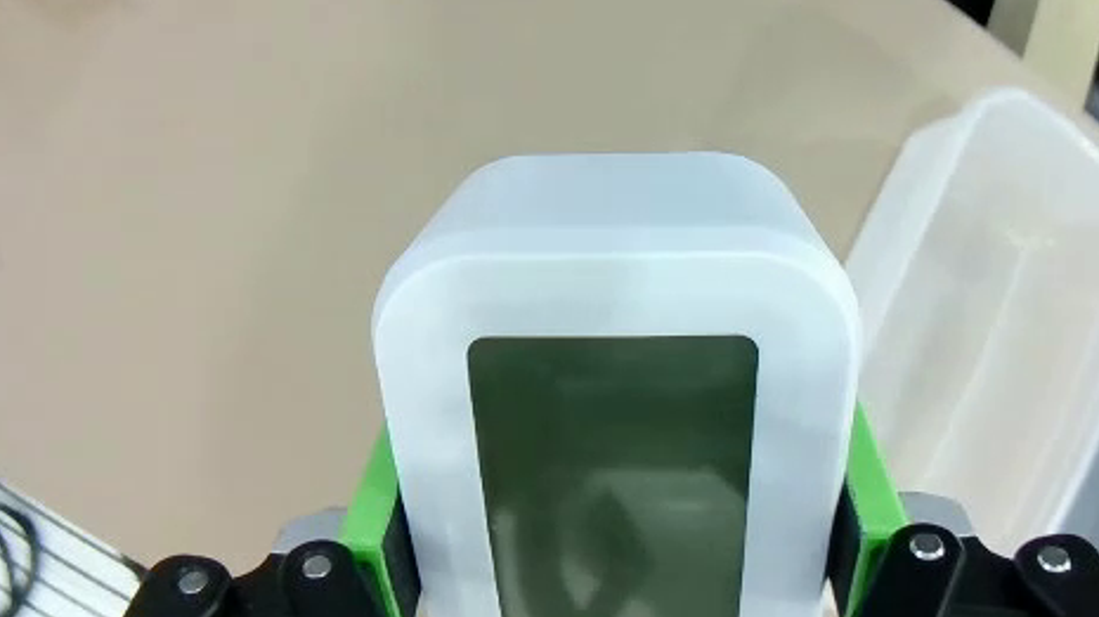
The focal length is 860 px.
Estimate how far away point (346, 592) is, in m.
0.093
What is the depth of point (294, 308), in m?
0.485
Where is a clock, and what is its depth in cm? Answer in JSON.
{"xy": [615, 424], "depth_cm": 10.8}
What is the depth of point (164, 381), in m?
0.464
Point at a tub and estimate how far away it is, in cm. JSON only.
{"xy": [1026, 291], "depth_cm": 60.4}
